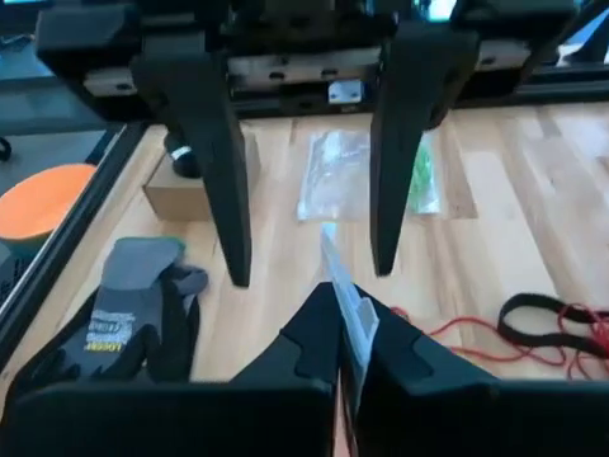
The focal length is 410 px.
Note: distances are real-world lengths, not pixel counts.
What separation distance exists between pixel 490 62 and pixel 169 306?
328 millimetres

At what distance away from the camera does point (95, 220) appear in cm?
49.9

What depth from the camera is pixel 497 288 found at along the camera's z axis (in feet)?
1.223

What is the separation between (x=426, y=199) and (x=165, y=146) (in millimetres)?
289

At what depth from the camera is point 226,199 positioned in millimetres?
134

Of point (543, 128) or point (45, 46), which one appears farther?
point (543, 128)

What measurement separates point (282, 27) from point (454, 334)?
0.955ft

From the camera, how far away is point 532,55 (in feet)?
0.487

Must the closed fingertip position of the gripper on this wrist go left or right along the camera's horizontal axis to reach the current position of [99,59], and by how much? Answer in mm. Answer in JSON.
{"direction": "left", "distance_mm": 81}

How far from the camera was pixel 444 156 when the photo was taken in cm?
51.6

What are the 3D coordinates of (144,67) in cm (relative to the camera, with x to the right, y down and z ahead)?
(-5.1, -5.1, 13.1)

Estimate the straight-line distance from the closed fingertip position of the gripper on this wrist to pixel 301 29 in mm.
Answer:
97

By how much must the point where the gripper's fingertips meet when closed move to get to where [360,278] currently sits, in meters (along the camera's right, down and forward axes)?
(0.045, 0.028, 0.288)

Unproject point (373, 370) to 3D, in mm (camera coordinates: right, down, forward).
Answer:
(12, 24, 71)

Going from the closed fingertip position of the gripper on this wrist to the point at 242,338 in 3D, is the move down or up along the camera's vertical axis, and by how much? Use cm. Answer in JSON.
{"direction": "down", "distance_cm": 7.8}

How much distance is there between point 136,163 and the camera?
22.67 inches

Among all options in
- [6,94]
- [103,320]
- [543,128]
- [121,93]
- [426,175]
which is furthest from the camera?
[6,94]

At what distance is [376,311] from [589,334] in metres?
0.334

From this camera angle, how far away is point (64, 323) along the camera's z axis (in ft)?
1.292

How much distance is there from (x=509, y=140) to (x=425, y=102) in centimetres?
45.5

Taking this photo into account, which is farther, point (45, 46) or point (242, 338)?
point (242, 338)

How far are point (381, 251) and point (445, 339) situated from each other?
9.71 inches

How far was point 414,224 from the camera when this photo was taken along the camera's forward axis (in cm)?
44.0

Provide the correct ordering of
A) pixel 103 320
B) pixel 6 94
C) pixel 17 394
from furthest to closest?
pixel 6 94, pixel 103 320, pixel 17 394

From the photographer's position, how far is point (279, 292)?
1.299 ft

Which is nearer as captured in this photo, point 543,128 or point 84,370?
point 84,370

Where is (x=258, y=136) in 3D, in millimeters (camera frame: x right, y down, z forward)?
(-67, -132, 592)
